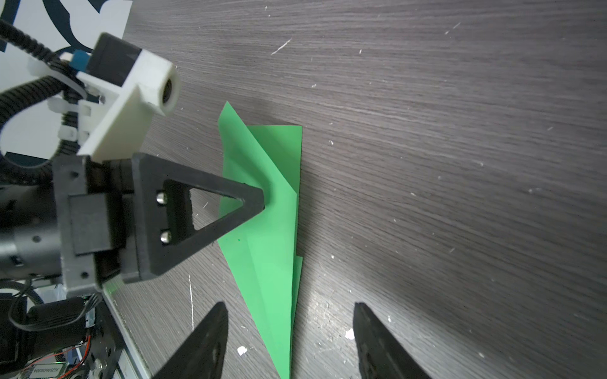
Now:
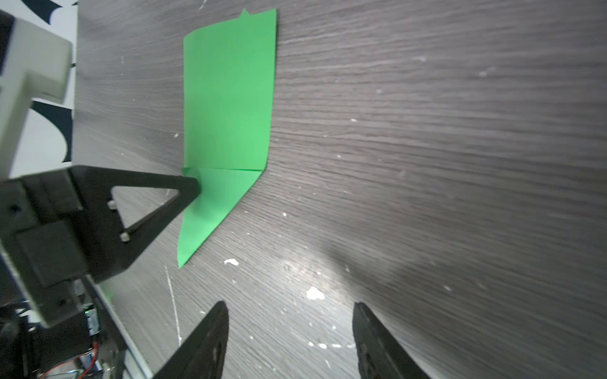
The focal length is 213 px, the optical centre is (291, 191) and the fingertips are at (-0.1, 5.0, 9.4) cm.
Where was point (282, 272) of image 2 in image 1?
[322, 308]
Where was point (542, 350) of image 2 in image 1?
out of view
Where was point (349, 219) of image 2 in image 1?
[397, 276]
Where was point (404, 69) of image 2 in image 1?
[464, 167]
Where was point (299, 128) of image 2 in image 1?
[359, 186]
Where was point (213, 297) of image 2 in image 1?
[240, 315]
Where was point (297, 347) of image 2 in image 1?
out of view
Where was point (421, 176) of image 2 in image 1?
[469, 257]
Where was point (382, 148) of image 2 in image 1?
[437, 225]
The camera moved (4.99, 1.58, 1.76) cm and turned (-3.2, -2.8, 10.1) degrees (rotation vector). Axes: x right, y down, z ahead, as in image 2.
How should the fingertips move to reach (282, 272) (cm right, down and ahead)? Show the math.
In image 1: (322, 308)
Lens distortion: small
With the camera's turn undone = (322, 308) rotated by (3.2, 2.8, -10.1) degrees = (350, 286)
Shift in x = 350 - 282 = 68 px
Pixels from centre = 350 - 291 = 59 px
Depth = (focal length * move right - pixels from centre * move ahead) / shift = (213 * 4.99 - 59 * 1.76) / 68 = (1062.87 - 103.84) / 68 = 959.03 / 68 = 14.1 cm
Right of the camera ~ -0.6 cm
Down from the camera ~ 5.0 cm
Offset = (right, down, depth) - fingertips = (-0.6, 5.0, 14.1) - (-0.1, 5.0, 9.4) = (-0.5, 0.0, 4.7) cm
Is that point where the fingertips would close? no
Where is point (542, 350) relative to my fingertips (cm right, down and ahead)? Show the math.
In image 1: out of view, so can't triangulate
Depth by eye ~ 7.7 cm
Right of the camera ~ 9.2 cm
Down from the camera ~ 5.4 cm
Offset = (right, down, depth) - fingertips = (9.2, 5.4, 7.7) - (-0.1, 5.0, 9.4) = (9.3, 0.4, -1.7) cm
Is that point where the fingertips would close? no
